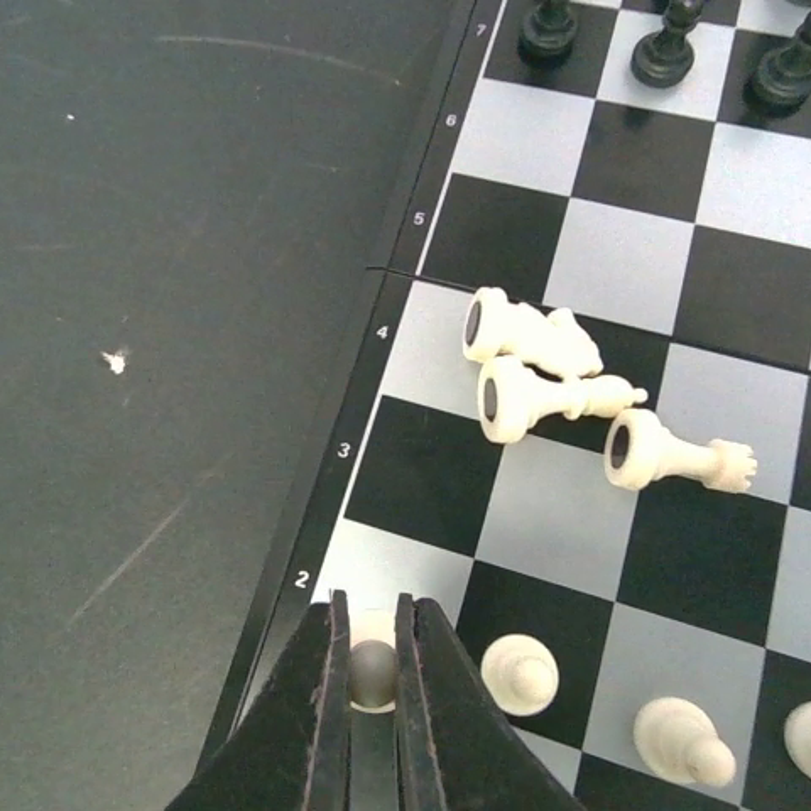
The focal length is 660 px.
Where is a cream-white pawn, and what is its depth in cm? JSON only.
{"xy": [680, 744], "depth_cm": 12.4}
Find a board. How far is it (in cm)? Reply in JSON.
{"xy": [713, 235], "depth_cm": 16.4}
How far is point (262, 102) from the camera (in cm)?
20.9
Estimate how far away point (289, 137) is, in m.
0.20
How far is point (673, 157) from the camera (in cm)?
17.1
